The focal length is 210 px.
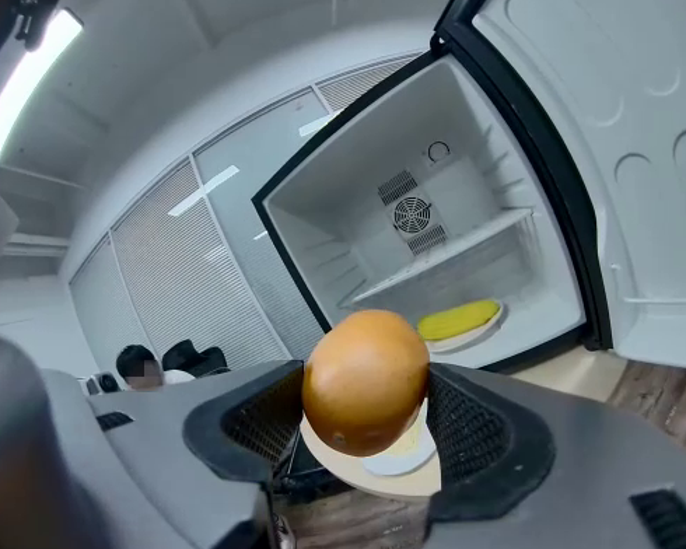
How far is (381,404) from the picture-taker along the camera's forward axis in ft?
0.243

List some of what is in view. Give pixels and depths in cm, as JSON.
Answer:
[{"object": "fruit", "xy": [363, 378], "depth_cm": 7.7}]

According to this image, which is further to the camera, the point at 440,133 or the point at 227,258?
the point at 227,258

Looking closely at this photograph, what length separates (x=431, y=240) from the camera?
0.442 meters

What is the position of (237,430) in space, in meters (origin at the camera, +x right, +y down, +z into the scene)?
(-0.030, 0.044, 0.050)

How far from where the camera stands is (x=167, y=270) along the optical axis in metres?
1.437

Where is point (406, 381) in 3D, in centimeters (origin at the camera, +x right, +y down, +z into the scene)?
(2.5, 4.3, 7.8)

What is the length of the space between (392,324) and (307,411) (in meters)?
0.055

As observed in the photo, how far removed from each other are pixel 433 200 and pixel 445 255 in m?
0.186

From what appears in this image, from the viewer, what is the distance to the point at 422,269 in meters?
0.313

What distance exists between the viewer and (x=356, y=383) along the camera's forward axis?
0.077 m

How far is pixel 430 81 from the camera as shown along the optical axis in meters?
0.209

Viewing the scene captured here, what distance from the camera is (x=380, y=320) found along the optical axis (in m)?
0.096

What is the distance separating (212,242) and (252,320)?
626mm

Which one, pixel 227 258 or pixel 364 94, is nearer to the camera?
pixel 364 94

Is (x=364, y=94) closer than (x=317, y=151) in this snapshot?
Yes

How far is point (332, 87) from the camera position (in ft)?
4.370

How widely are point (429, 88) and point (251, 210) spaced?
140.9cm
